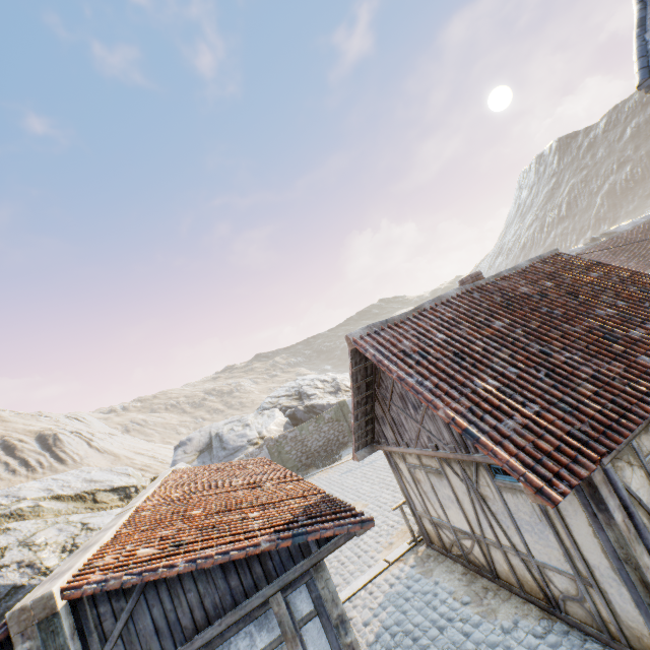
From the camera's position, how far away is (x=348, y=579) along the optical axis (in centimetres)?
924

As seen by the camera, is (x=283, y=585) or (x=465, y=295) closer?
(x=283, y=585)

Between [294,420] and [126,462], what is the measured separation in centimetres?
2614

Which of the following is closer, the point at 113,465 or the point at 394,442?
the point at 394,442

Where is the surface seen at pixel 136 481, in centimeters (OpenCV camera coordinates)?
(-1116, 929, 1925)

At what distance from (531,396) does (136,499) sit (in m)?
10.0

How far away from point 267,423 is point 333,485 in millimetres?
10719

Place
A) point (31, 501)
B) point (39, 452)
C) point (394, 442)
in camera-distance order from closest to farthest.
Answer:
point (394, 442)
point (31, 501)
point (39, 452)

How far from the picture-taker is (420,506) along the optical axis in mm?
8664

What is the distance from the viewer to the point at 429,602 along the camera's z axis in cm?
721

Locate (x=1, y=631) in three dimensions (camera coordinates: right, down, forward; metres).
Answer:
(-3.57, 3.38, 3.58)

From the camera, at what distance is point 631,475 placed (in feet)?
14.6

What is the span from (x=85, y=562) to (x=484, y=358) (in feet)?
23.4

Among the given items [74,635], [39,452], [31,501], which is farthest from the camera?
[39,452]

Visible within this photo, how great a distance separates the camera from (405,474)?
8.86 metres

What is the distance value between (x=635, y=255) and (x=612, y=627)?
2781 cm

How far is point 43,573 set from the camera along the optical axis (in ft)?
39.5

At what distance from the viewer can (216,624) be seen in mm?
4273

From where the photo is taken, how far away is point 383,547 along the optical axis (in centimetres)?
997

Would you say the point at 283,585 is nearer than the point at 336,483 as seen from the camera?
Yes

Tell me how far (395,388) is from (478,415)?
247cm

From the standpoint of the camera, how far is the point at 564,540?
503cm

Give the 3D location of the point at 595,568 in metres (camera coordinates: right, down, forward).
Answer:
(3.92, 3.52, 4.71)
